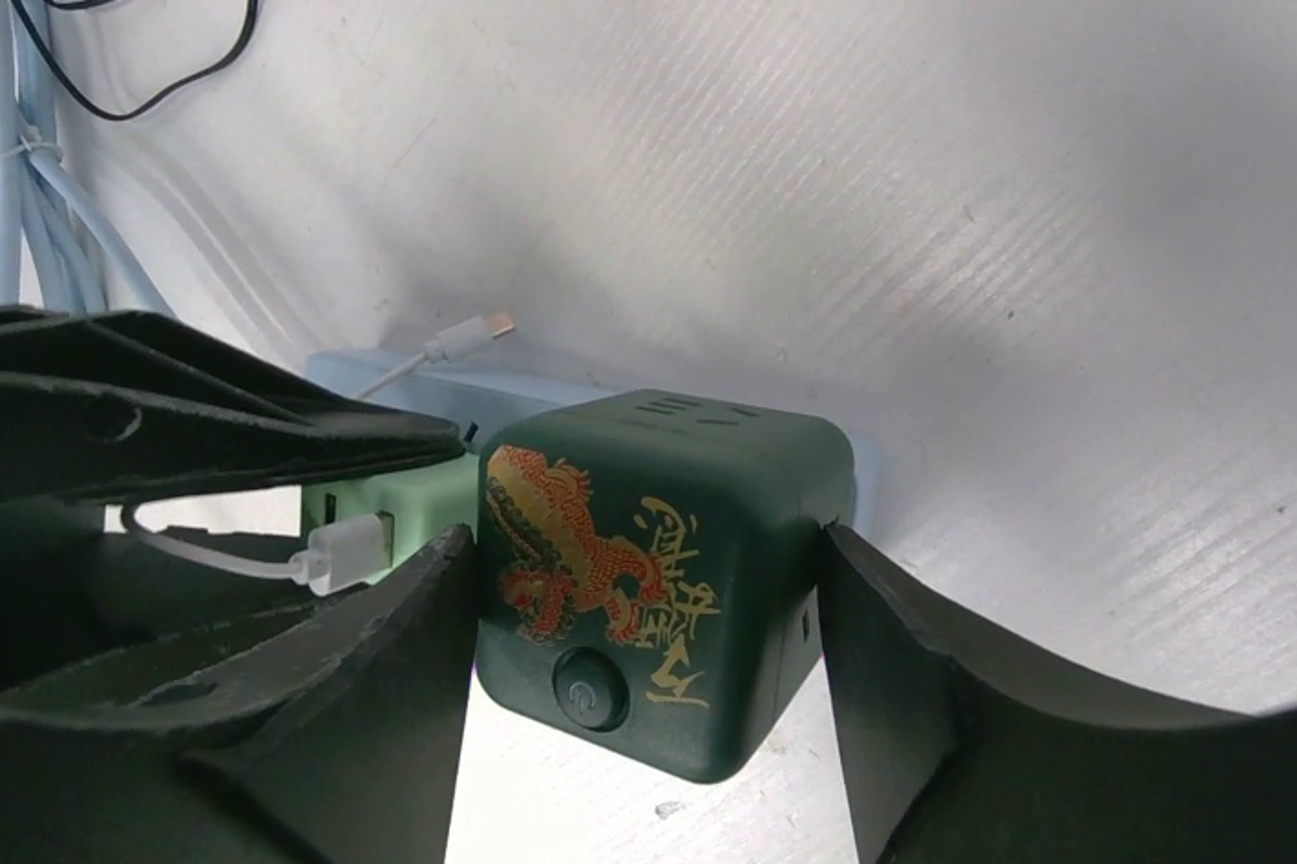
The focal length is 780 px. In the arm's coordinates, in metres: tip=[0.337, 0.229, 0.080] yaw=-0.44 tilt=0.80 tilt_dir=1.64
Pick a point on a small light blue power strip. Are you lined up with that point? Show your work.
Small light blue power strip: pixel (470, 397)
Where the gripper would land if lowered straight down: (649, 529)
Error right in the image ≈ -0.080 m
Error up in the image ≈ 0.014 m
Image right, in the arm's axes = (cos(yaw), sin(yaw)) = (cos(-0.44), sin(-0.44)) = (0.905, -0.426)
Image up, in the arm's axes = (-sin(yaw), cos(yaw)) = (0.426, 0.905)
Move = error right · image right + error up · image up = -0.080 · (0.905, -0.426) + 0.014 · (0.426, 0.905) = (-0.066, 0.047) m
Goal = tip + move = (0.337, 0.229) + (-0.066, 0.047) = (0.271, 0.276) m
Length of the move = √((-0.066)² + 0.047²) = 0.081 m
Lined up (within 0.02 m)? 0.081 ≥ 0.02, so no
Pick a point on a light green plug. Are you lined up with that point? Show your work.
Light green plug: pixel (426, 497)
Where the gripper would land if lowered straight down: (649, 529)
Error right in the image ≈ -0.049 m
Error up in the image ≈ 0.002 m
Image right, in the arm's axes = (cos(yaw), sin(yaw)) = (cos(-0.44), sin(-0.44)) = (0.905, -0.426)
Image up, in the arm's axes = (-sin(yaw), cos(yaw)) = (0.426, 0.905)
Move = error right · image right + error up · image up = -0.049 · (0.905, -0.426) + 0.002 · (0.426, 0.905) = (-0.043, 0.023) m
Goal = tip + move = (0.337, 0.229) + (-0.043, 0.023) = (0.294, 0.252) m
Length of the move = √((-0.043)² + 0.023²) = 0.049 m
Lined up (within 0.02 m)? 0.049 ≥ 0.02, so no
